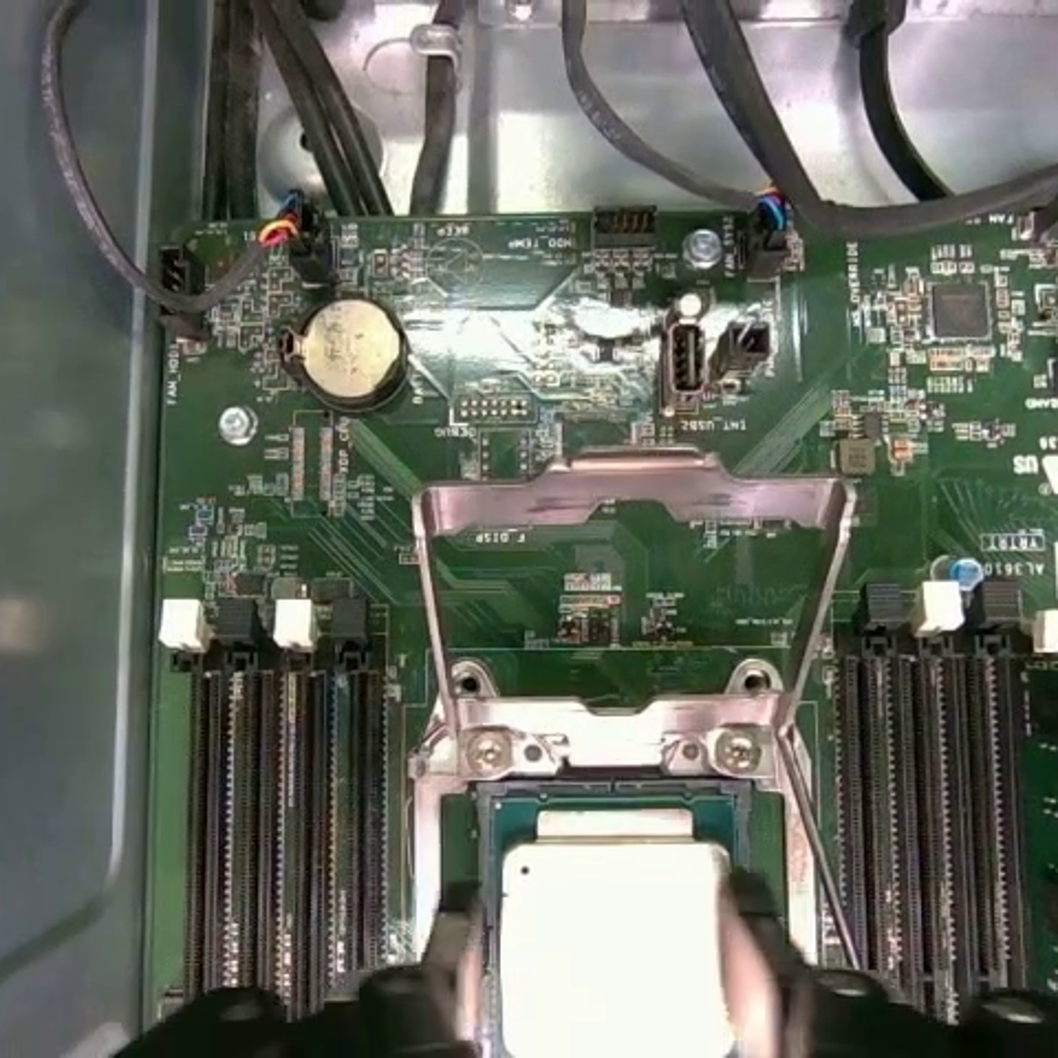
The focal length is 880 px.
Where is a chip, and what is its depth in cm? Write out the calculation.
Location: (959, 303)
Endpoints: (931, 310), (988, 310)
Size in the image = 988 − 931 = 57 px
Actual size ≈ 1.2 cm
Depth = focal length × actual size / size in the image = 880 × 1.2 / 57 = 18.5 cm
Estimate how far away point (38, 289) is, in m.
0.141
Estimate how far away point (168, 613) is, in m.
0.155
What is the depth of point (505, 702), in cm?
16.5
